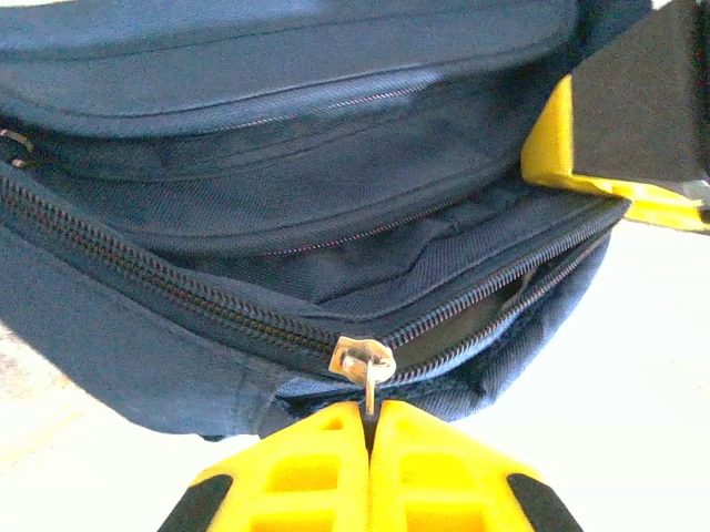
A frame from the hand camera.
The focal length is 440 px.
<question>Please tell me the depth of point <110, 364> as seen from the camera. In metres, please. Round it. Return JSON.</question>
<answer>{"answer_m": 0.11}</answer>
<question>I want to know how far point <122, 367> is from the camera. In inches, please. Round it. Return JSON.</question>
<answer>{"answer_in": 4}</answer>
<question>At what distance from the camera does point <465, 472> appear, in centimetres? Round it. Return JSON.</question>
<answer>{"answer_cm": 7}</answer>
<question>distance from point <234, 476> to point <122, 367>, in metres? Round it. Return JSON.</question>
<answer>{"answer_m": 0.06}</answer>
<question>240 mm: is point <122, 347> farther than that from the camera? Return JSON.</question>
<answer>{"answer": false}</answer>
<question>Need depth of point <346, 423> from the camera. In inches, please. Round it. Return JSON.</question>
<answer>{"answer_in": 3}</answer>
